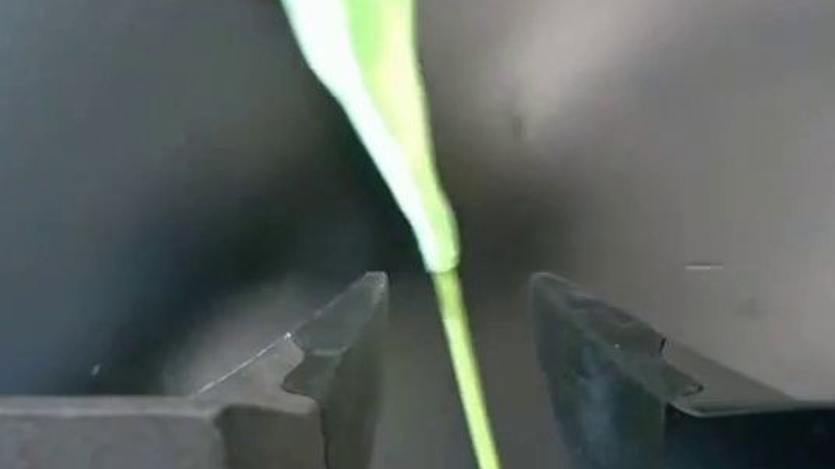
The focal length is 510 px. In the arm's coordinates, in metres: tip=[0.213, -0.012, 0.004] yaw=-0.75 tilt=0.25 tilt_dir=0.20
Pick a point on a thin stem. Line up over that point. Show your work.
Thin stem: at (461, 373)
Where the gripper would land: (446, 272)
Gap right in the image ≈ 0.004 m
Gap up in the image ≈ -0.028 m
Image right, in the arm's axes = (cos(yaw), sin(yaw)) = (cos(-0.75), sin(-0.75)) = (0.732, -0.682)
Image up, in the arm's axes = (-sin(yaw), cos(yaw)) = (0.682, 0.732)
Move = gap right * image right + gap up * image up = 0.004 * (0.732, -0.682) + (-0.028) * (0.682, 0.732) = (-0.016, -0.023) m
New position = tip + move = (0.213, -0.012) + (-0.016, -0.023) = (0.197, -0.035) m
Length of the move = sqrt((-0.016)^2 + (-0.023)^2) = 0.028 m
Lined up to begin with (within 0.02 m)? 0.028 >= 0.02, so no
